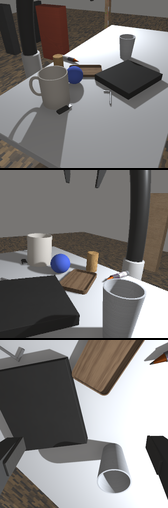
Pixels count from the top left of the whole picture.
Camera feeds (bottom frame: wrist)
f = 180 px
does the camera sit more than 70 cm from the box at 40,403 nope
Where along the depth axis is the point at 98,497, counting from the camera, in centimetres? 54.1 cm, roughly.
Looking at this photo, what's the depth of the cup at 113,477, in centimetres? I'd say 40.9 cm.
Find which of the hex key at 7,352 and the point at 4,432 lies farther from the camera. The farther one is the point at 4,432.
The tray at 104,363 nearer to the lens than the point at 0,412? yep
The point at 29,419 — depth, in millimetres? It's roughly 399 mm from the lens.
